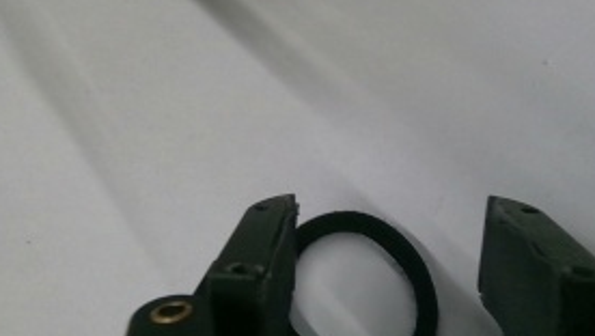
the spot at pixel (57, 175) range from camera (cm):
17.6
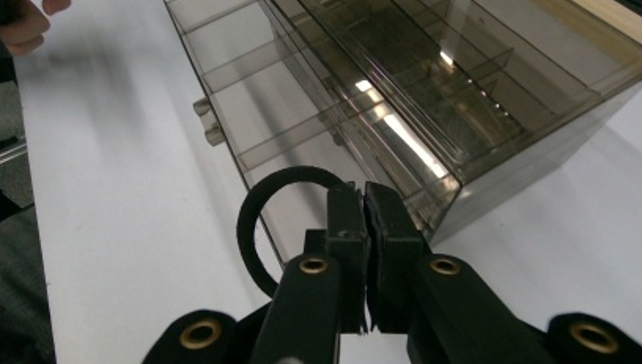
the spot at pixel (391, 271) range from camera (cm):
7.4
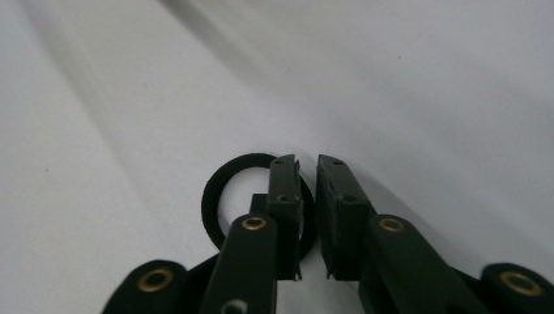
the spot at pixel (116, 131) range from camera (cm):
13.9
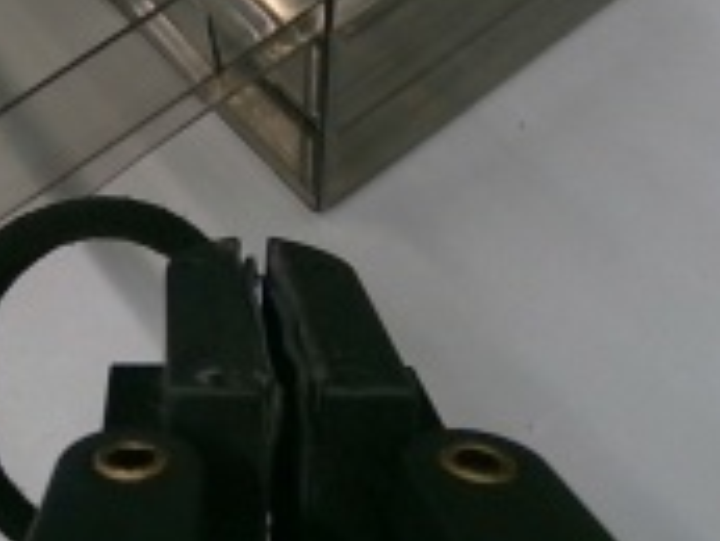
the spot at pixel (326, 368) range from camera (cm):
7.8
